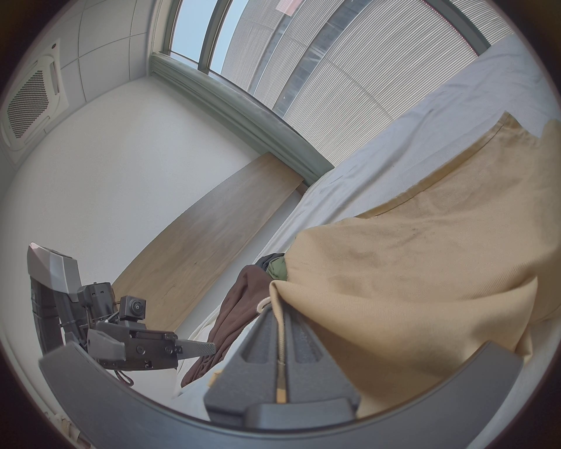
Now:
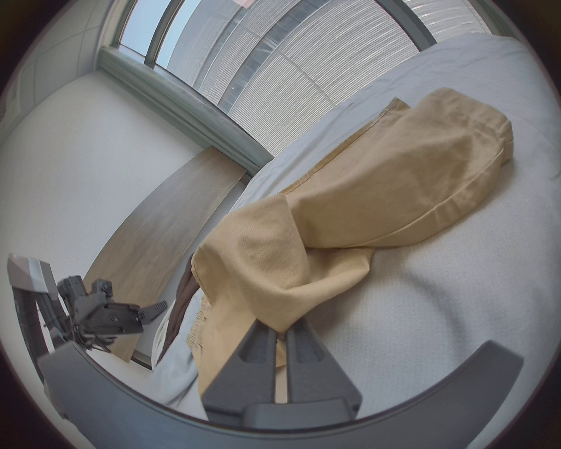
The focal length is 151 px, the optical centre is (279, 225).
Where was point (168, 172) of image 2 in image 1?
[224, 175]
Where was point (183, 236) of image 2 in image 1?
[234, 241]
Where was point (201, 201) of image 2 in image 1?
[256, 208]
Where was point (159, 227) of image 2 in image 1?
[211, 229]
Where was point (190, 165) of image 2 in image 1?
[246, 170]
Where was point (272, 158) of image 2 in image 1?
[332, 167]
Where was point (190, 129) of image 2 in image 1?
[247, 135]
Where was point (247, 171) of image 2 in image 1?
[304, 179]
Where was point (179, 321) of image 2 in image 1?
[223, 347]
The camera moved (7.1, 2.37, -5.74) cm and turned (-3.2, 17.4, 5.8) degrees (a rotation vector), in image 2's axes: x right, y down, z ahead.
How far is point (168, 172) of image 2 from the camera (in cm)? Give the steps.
Same point in image 1: (224, 175)
Lens distortion: too large to triangulate
Estimated depth ~ 87.4 cm
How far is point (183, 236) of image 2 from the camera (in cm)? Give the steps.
Same point in image 1: (234, 241)
Lens distortion: too large to triangulate
Estimated depth ~ 77.7 cm
